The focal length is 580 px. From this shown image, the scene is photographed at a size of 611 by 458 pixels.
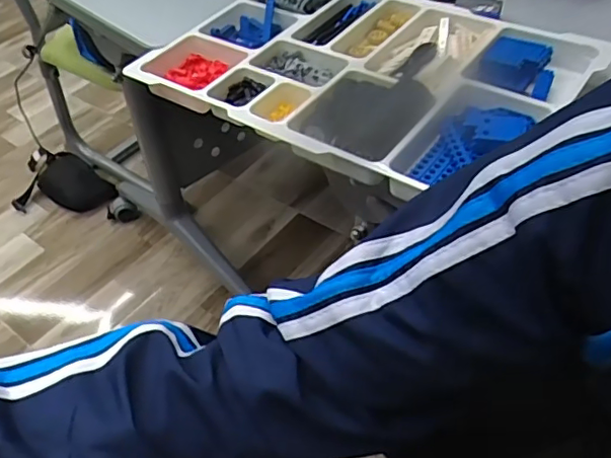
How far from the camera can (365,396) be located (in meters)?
0.299

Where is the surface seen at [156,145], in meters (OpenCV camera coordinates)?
(-0.254, -0.143, 0.975)

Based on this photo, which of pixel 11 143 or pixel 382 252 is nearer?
pixel 382 252

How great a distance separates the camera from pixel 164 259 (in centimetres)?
122.3

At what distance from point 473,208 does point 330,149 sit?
212 mm

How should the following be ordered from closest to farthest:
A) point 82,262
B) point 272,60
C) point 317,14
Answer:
1. point 272,60
2. point 317,14
3. point 82,262

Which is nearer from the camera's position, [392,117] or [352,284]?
[352,284]

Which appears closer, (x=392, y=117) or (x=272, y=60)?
(x=392, y=117)

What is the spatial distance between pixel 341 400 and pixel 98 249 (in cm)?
106.6

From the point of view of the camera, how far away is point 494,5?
2.065 feet

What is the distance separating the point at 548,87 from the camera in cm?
53.4

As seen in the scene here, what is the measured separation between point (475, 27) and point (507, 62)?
7.0cm

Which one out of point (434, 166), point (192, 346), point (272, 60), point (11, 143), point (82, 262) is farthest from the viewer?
point (11, 143)

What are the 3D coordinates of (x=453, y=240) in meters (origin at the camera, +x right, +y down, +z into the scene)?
(0.065, 0.005, 0.263)

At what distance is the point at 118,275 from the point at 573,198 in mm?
1152

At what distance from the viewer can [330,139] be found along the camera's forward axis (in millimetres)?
493

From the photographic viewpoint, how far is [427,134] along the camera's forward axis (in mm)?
487

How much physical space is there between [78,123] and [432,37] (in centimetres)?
116.2

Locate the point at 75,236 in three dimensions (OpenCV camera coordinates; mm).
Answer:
(-522, 18, 1293)

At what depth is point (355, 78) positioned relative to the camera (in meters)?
0.515

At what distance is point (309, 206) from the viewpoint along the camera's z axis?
1298 mm

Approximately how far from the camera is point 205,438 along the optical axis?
304 millimetres

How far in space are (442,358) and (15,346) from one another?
105.7 cm
